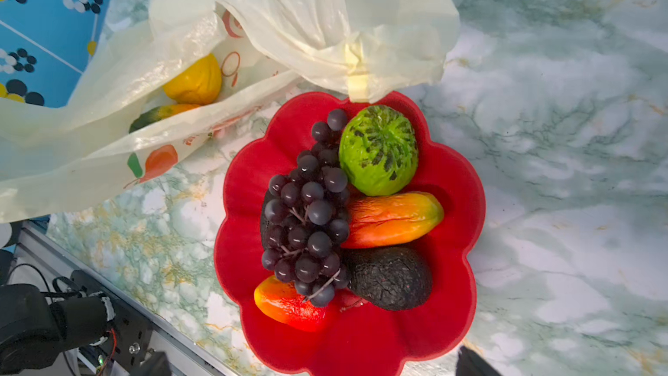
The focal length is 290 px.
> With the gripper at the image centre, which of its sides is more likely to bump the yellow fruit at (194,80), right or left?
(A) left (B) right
A
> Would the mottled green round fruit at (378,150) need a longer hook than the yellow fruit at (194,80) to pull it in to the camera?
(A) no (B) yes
A
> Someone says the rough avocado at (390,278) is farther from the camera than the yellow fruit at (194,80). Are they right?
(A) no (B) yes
A
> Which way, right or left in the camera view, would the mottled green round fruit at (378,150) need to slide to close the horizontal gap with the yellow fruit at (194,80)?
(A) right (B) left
B
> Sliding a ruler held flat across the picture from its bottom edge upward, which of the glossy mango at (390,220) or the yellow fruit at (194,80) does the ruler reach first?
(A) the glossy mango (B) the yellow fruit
A
